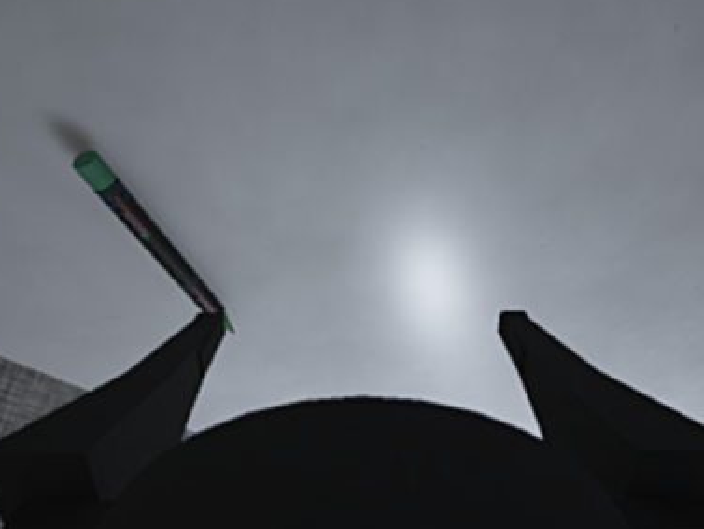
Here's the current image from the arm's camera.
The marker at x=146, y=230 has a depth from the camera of 0.230 metres.
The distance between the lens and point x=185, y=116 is 0.198 metres.
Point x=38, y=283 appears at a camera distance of 0.267 metres.
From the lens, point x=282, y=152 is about 0.215 metres away.
